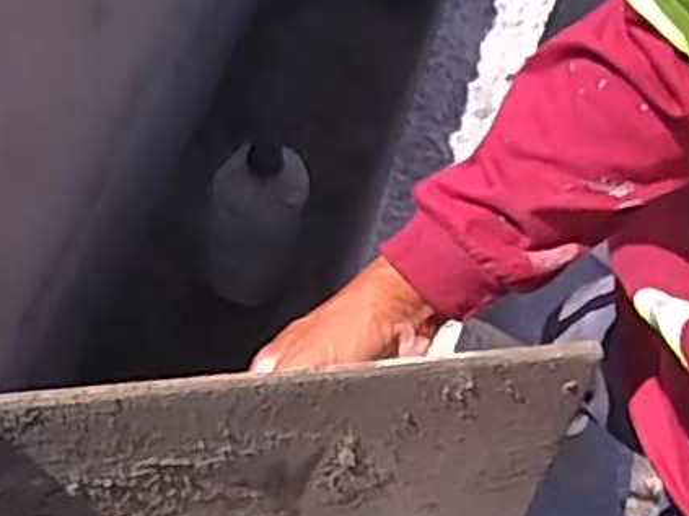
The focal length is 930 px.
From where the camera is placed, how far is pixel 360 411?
0.468 meters

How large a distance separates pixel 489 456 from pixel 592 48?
225 mm

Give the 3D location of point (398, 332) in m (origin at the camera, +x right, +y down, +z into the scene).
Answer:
(0.028, 0.041, 0.527)

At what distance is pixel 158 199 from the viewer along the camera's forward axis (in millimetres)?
991

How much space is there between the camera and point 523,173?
499 millimetres

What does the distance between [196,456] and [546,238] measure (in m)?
0.219

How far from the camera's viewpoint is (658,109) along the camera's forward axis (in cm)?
47.6

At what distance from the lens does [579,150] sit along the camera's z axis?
1.614 ft

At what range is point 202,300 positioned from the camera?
1012 mm

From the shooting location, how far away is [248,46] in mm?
1154

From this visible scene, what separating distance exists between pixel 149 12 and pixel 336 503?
394mm

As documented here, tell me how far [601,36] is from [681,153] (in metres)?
0.072

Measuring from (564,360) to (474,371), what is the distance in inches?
1.95

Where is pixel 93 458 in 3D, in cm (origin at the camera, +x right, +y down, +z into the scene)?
(-11.9, 9.4, 43.4)

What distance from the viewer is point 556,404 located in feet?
1.674

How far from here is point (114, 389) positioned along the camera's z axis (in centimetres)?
41.3

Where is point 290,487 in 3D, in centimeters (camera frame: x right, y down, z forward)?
(-3.0, 12.0, 49.5)

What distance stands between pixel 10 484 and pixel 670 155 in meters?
0.365
